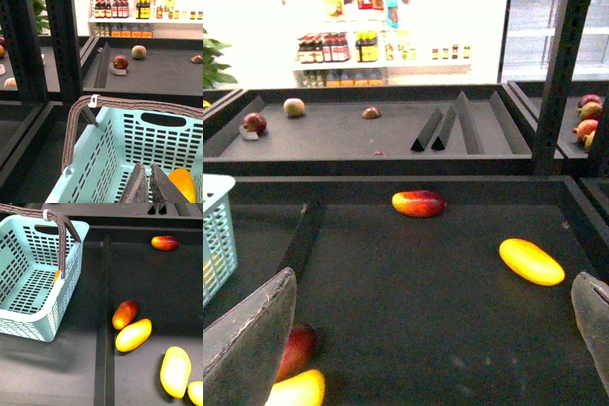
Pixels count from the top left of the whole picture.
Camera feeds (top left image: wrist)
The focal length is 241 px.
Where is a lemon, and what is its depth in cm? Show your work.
Position in the image: (184, 184)
Endpoints: (175, 169), (196, 195)
Span in the image = √((196 − 175)² + (195 − 169)²) = 33 px
Physical span ≈ 7.3 cm
Depth = focal length × physical span ÷ span in the image = 241 × 7.3 ÷ 33 = 53.3 cm
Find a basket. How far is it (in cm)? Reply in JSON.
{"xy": [110, 153], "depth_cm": 57.4}
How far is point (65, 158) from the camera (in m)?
0.38
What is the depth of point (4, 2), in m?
0.66
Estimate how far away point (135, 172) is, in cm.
10.2
